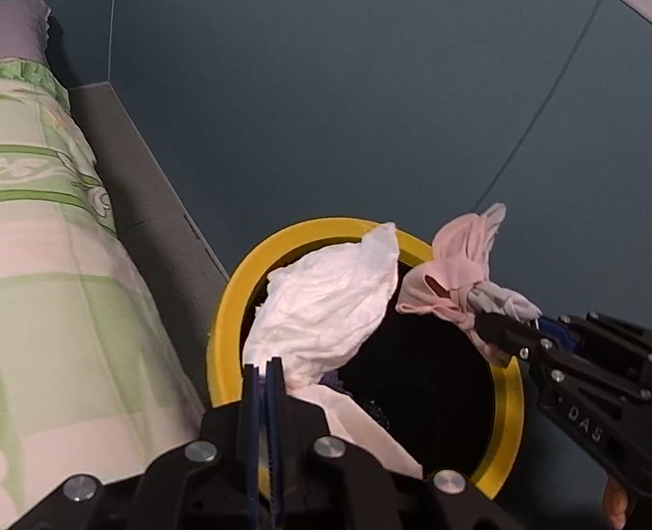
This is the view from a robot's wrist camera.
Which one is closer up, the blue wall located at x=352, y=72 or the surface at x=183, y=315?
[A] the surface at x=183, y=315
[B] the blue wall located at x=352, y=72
B
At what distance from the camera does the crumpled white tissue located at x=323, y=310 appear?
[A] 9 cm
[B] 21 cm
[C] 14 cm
C
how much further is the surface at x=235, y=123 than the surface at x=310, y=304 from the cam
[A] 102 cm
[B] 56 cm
B
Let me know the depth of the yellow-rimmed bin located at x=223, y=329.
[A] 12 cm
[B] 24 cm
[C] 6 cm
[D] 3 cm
B
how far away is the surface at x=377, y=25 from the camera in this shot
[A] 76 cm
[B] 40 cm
B
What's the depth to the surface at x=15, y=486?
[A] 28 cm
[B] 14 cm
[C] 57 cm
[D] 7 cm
B
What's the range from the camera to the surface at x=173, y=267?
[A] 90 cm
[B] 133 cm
A
